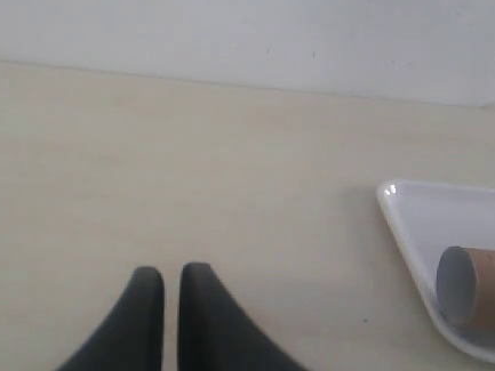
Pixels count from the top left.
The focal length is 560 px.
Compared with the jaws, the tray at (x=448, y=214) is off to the right.
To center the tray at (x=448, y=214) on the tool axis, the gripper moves 9 inches right and 5 inches down.
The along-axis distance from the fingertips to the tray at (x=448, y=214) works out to 13 inches.
